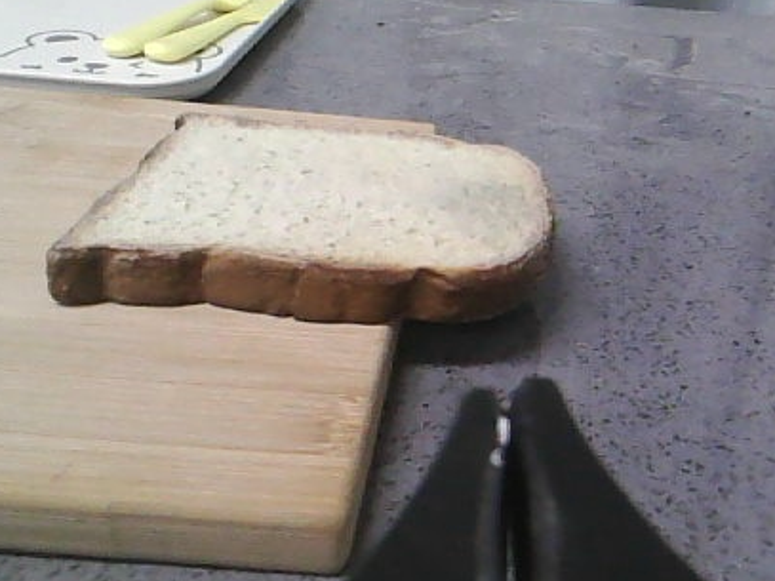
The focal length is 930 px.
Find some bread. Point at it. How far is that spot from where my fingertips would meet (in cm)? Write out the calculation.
Where the fingertips would meet: pixel (524, 456), depth: about 11.7 cm
Bread: pixel (301, 221), depth: about 28.4 cm
Ahead = object depth - fingertip depth = 28.4 - 11.7 = 16.7 cm
Right of the fingertips: about -6.3 cm
Down from the fingertips: about -2.5 cm
Straight-line distance = sqrt(ahead^2 + right^2 + down^2) = sqrt(16.7^2 + (-6.3)^2 + (-2.5)^2) = 18.0 cm
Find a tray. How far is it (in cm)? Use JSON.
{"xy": [18, 12], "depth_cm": 57.0}
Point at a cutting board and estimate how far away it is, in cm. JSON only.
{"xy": [198, 435], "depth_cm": 21.8}
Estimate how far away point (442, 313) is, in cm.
26.8
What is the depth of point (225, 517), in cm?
19.8
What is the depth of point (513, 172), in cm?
33.1
